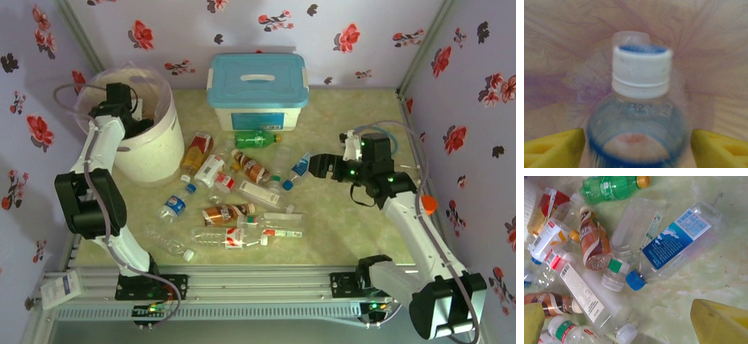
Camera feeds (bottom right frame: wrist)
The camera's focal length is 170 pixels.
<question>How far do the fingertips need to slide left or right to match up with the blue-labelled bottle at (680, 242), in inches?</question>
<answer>Maybe 3.4 in to the right.</answer>
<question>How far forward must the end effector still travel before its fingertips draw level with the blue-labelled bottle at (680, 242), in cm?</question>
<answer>Close to 13.1 cm.</answer>
